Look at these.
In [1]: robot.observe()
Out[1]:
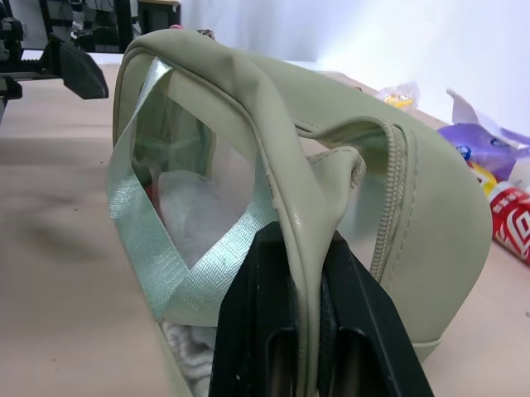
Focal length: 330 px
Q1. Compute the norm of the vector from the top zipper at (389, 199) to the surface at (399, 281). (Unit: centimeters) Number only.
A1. 3.0

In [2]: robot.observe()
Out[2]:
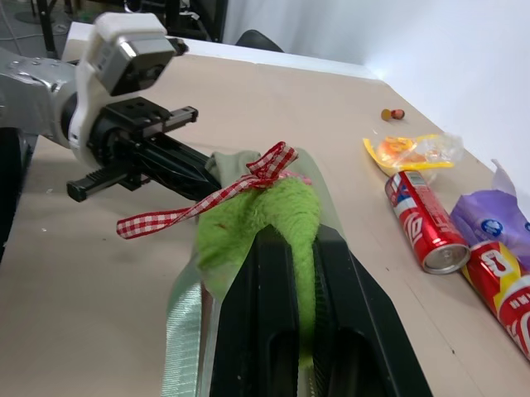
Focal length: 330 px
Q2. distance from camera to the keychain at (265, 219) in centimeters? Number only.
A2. 9.5

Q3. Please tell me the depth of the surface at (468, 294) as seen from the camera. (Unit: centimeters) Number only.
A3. 37.2

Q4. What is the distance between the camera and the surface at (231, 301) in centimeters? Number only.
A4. 6.6

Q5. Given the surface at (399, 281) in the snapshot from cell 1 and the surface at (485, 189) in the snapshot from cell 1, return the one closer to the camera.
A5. surface at (399, 281) in the snapshot from cell 1

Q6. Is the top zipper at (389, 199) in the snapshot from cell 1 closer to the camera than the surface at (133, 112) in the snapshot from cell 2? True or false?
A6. True.

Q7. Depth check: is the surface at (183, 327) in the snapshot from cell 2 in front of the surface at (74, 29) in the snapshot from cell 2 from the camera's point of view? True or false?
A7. True.

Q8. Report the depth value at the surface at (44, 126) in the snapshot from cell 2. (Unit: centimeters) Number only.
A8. 24.2

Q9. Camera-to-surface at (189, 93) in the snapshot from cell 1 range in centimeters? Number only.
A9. 15.3

